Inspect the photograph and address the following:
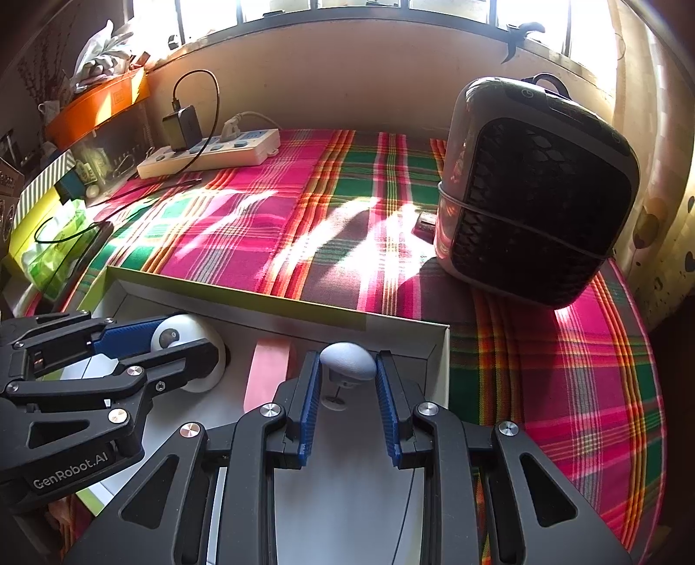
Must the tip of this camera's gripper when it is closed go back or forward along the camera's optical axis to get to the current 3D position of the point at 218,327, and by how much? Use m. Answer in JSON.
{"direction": "forward", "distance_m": 0.022}

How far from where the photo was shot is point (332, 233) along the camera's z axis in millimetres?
205

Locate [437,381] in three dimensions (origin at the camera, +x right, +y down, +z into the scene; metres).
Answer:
(0.040, 0.039, 0.107)

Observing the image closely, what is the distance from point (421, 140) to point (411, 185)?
0.493 ft

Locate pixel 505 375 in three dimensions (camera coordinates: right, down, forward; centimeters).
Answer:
(9.3, 4.8, 13.0)

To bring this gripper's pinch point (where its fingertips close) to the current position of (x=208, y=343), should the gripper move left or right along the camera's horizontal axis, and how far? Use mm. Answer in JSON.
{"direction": "left", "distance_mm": 68}

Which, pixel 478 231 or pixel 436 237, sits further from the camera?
pixel 436 237

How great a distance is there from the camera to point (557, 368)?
128mm

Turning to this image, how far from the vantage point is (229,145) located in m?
0.292

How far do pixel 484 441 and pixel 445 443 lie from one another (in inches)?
0.58

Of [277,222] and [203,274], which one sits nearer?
[203,274]

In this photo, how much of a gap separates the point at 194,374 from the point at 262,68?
18.75 inches

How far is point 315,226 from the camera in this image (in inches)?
8.34

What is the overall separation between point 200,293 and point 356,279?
0.323 feet

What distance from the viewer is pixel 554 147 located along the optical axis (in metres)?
0.079

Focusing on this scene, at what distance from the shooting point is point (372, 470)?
104mm

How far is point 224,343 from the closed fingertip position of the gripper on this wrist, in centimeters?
7.5

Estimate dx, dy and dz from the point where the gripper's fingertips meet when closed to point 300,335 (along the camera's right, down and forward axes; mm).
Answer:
(-25, -13, 12)

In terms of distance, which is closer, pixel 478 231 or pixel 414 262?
pixel 478 231

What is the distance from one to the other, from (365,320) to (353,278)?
6.1 cm

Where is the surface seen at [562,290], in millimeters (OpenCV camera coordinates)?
(133, 0, 124)

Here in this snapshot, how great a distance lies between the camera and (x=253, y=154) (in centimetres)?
28.3

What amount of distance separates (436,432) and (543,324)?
139 mm

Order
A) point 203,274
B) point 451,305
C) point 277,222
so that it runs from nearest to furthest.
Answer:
point 451,305 → point 203,274 → point 277,222

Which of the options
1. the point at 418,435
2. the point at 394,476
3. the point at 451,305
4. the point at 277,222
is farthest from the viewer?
the point at 277,222

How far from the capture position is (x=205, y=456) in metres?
0.061

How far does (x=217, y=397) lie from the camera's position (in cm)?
12.6
